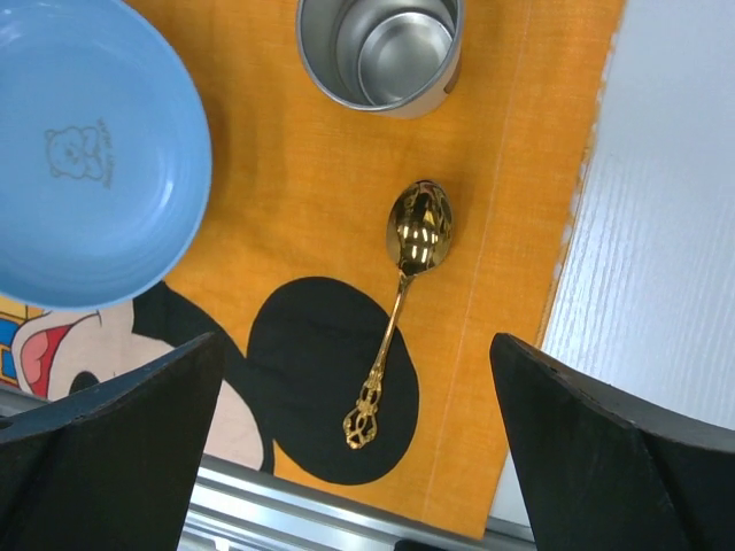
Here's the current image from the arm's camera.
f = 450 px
(1) Estimate, in the real 3D scene, the distance from the cup at (381, 52) to the spoon at (396, 311).
Solution: ~16.7cm
(2) Estimate, in the real 3D scene, the distance from the surface at (526, 351) to the surface at (727, 186).
Solution: ~21.5cm
(3) Estimate, in the real 3D scene, the distance from the surface at (149, 406) to the surface at (286, 344).
Solution: ~24.3cm
(4) Estimate, in the real 3D scene, the distance from the surface at (219, 483) to the surface at (130, 88).
Solution: ~32.0cm
(5) What's the z-distance of the cup at (381, 52) from the camera?
Solution: ~27.9cm
